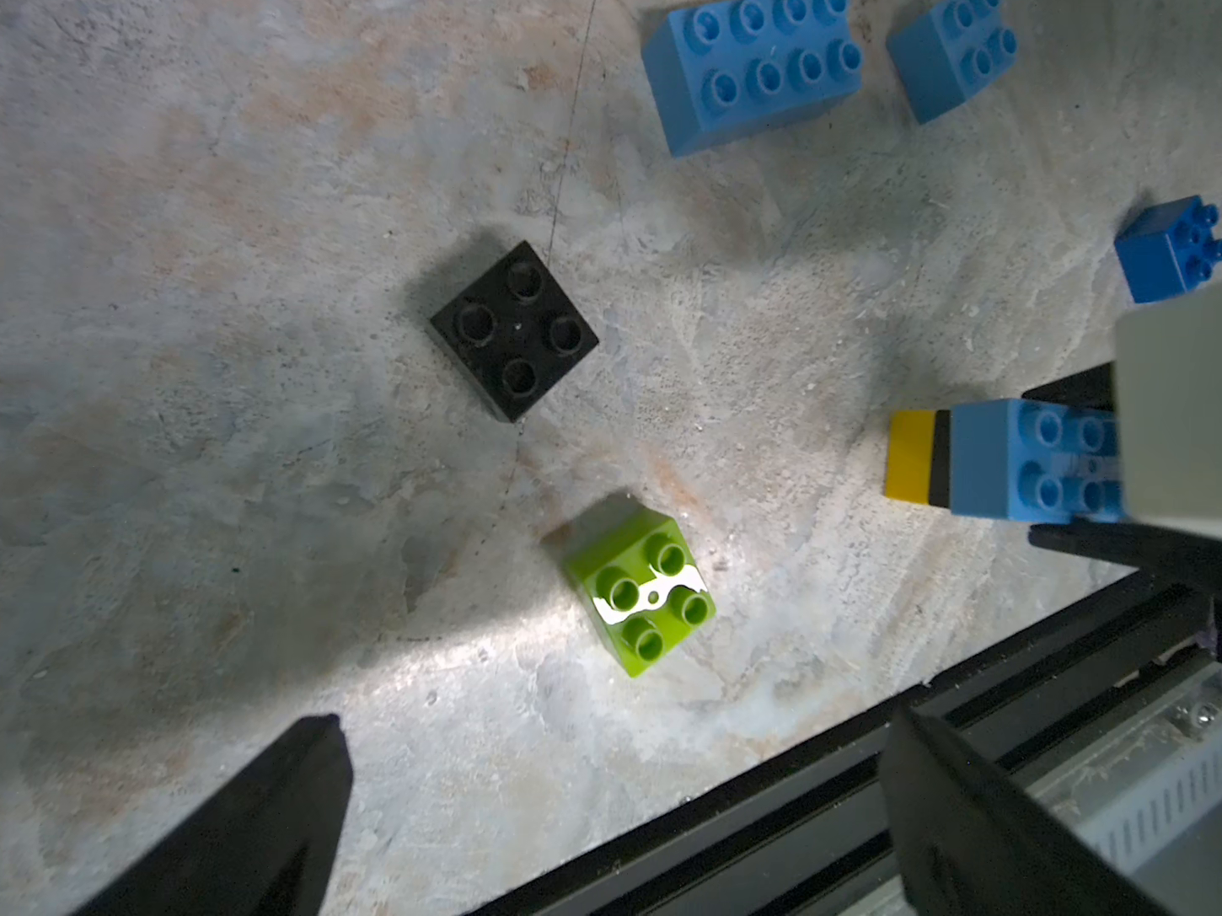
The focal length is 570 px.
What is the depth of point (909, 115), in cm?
21.6
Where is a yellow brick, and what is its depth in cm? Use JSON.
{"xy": [912, 429], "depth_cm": 20.2}
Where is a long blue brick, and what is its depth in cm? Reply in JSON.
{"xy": [754, 61], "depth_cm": 16.8}
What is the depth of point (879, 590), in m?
0.216
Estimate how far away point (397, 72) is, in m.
0.151
